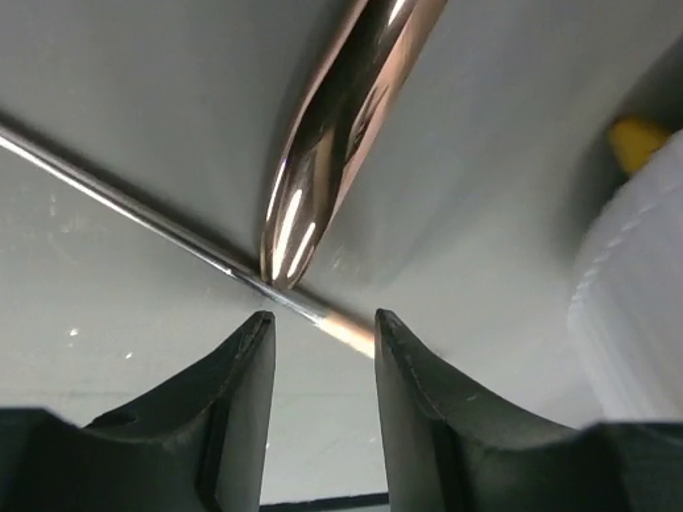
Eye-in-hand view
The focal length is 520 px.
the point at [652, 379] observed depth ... 11cm
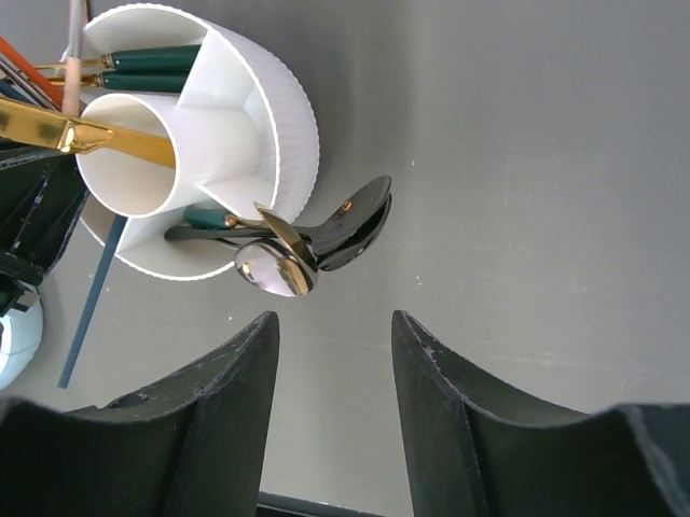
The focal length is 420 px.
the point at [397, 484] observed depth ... 38cm
